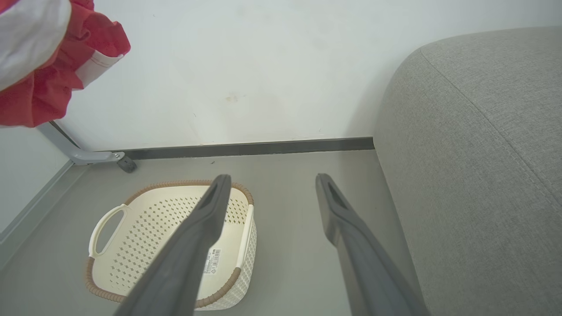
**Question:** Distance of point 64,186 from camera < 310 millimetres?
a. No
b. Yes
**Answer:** a

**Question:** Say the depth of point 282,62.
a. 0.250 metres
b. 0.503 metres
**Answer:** b

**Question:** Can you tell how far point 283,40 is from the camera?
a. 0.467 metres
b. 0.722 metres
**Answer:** a

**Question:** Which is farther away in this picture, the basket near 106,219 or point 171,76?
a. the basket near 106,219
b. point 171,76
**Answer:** b

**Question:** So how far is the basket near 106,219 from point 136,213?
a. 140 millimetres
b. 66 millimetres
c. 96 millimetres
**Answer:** b

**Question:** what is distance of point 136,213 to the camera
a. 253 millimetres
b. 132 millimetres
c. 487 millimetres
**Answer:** c

